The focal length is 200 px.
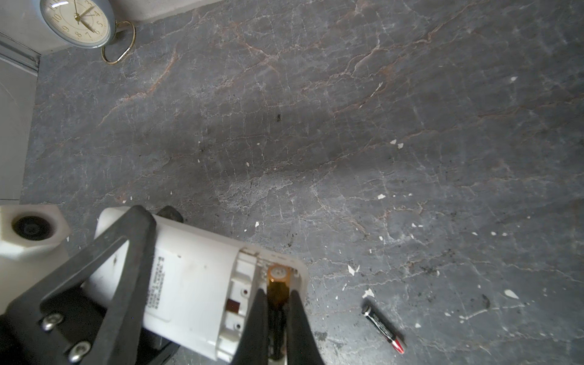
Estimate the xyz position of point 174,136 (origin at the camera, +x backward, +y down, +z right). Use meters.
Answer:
(-0.292, -0.063, -0.150)

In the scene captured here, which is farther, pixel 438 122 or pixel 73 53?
pixel 73 53

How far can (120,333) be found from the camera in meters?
0.096

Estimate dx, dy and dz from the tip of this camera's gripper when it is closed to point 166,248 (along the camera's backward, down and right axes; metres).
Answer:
(-0.014, -0.018, -0.059)

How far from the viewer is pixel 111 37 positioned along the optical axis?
1.056 ft

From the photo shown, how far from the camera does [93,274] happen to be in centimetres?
11.3

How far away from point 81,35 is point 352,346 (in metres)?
0.524

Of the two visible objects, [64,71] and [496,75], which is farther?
[64,71]

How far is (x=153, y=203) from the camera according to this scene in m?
0.290

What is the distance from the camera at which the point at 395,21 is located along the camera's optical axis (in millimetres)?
221

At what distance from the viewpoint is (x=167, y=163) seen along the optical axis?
0.952 ft

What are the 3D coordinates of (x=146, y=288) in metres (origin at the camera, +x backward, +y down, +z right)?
(-0.107, 0.052, -0.070)

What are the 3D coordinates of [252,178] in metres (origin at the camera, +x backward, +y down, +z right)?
(-0.250, -0.005, -0.034)

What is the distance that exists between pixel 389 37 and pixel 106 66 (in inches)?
17.30

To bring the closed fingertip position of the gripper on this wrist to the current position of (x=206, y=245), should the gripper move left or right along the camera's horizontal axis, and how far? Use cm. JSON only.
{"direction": "left", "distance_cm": 3.8}

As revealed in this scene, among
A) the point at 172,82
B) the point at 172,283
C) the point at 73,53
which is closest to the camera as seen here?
the point at 172,283

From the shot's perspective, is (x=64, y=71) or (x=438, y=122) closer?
(x=438, y=122)

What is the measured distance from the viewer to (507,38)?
19.1 cm

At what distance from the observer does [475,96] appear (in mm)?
193

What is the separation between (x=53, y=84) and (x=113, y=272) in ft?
1.623

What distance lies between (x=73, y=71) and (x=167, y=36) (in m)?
0.217

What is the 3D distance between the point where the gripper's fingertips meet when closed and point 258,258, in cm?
2.0

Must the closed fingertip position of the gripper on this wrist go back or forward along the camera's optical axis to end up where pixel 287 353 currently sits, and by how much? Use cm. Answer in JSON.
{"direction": "back", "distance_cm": 3.0}

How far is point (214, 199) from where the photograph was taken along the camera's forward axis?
0.262m

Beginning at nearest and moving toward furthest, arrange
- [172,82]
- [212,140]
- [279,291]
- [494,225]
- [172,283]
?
[279,291], [172,283], [494,225], [212,140], [172,82]

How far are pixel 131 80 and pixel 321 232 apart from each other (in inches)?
14.40

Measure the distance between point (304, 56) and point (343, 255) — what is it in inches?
8.71
